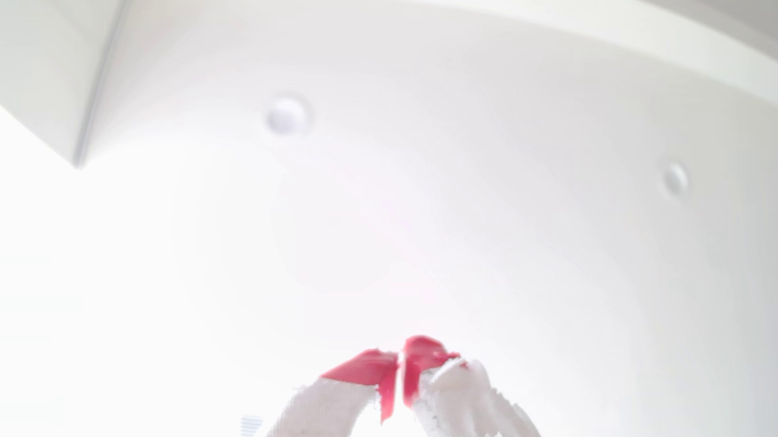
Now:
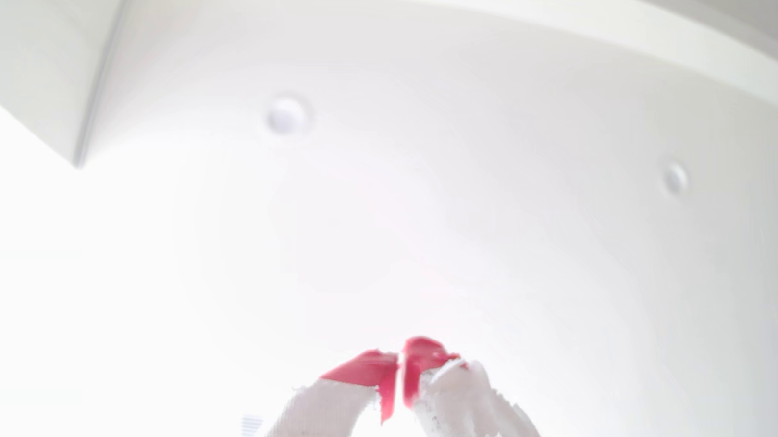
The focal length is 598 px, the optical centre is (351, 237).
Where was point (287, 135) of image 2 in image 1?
[287, 136]
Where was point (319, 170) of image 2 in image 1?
[319, 171]
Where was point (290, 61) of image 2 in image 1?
[290, 61]
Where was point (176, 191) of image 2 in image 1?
[176, 191]
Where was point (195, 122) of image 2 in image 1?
[195, 122]
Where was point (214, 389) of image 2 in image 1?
[213, 389]
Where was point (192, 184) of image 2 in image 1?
[192, 184]
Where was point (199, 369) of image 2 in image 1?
[198, 369]
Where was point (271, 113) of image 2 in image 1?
[270, 113]
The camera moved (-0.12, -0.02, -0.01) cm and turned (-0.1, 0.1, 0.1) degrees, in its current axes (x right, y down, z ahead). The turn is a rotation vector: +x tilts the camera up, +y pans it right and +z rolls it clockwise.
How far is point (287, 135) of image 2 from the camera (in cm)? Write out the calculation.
Match in image 1: (287, 136)
Lens distortion: small
Corrected for the turn = (287, 136) rotated by (0.1, -0.1, -0.1) degrees = (286, 135)
Disparity in x = 286 - 287 = -1 px, too small to triangulate
Estimated depth ~ 45.3 cm
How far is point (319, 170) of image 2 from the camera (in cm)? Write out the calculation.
Match in image 1: (319, 171)
Lens distortion: small
Corrected for the turn = (319, 171) rotated by (0.1, -0.1, -0.1) degrees = (318, 170)
Disparity in x = 318 - 319 = -1 px, too small to triangulate
Estimated depth ~ 44.9 cm
